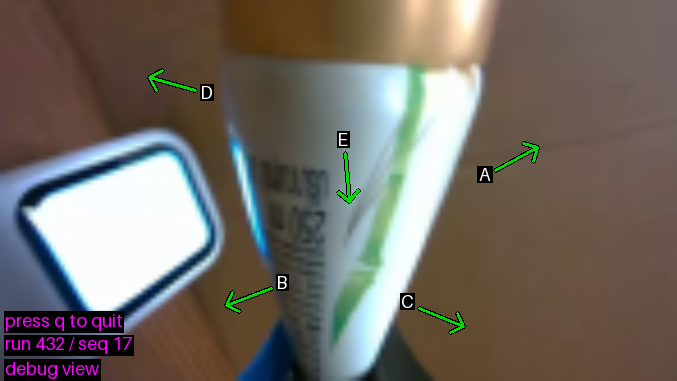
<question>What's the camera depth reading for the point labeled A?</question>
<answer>9.1 inches</answer>
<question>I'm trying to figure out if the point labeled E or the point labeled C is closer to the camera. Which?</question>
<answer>the point labeled E</answer>
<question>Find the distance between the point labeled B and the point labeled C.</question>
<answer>8.6 inches</answer>
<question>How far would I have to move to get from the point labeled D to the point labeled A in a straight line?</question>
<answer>11.2 inches</answer>
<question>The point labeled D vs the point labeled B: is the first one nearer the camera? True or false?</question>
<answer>true</answer>
